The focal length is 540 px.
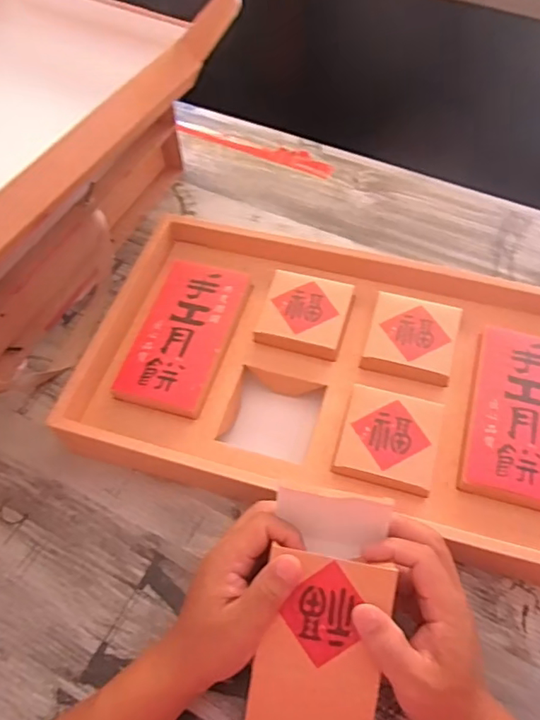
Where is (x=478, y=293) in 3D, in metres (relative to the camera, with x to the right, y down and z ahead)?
(0.217, -0.067, 0.559)

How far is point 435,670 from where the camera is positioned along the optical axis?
1.051 feet

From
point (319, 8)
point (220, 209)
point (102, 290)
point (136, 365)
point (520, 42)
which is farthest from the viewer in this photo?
point (319, 8)

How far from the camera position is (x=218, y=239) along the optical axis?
0.61 m

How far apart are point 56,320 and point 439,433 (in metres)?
0.43

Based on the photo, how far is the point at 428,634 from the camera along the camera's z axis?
1.101 ft

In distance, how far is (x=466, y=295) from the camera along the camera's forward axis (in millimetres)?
563

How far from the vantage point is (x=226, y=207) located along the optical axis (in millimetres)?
721

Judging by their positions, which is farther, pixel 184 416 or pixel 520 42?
pixel 520 42

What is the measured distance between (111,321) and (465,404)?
0.35 m

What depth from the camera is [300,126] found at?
45.46 inches

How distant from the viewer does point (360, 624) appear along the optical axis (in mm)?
329

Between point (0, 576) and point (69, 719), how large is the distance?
6.46 inches

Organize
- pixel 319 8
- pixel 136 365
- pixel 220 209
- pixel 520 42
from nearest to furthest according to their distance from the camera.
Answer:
1. pixel 136 365
2. pixel 220 209
3. pixel 520 42
4. pixel 319 8

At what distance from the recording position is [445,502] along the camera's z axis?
454 millimetres

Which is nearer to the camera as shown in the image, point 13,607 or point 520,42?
point 13,607

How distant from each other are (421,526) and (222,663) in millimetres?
166

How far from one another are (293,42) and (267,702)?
3.642 ft

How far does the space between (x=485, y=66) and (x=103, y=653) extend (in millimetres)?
1017

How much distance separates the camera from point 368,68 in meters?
1.05

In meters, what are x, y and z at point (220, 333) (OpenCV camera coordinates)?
(-0.050, -0.025, 0.544)

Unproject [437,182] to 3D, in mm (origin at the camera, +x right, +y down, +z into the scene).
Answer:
(222, -232, 726)

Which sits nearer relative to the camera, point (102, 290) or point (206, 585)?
point (206, 585)
